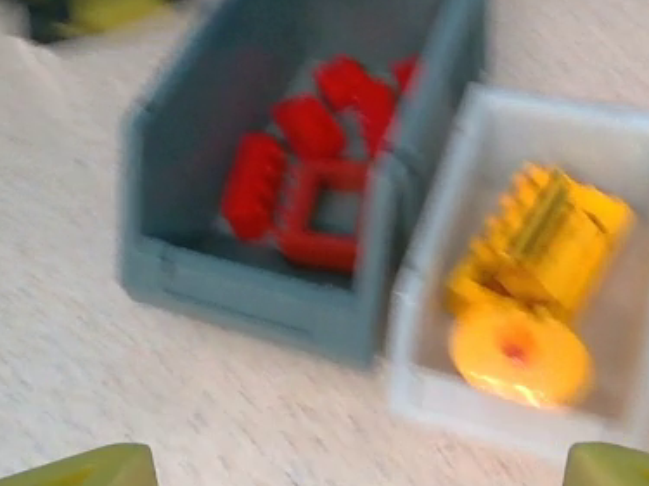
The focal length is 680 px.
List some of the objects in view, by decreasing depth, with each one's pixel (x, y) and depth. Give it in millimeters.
- red toy block: [340, 80]; 484 mm
- red toy block: [376, 102]; 471 mm
- red toy block: [405, 71]; 468 mm
- red toy block: [307, 125]; 458 mm
- red toy block: [253, 184]; 427 mm
- red toy block: [305, 246]; 401 mm
- yellow toy block: [549, 243]; 346 mm
- orange round toy: [509, 351]; 316 mm

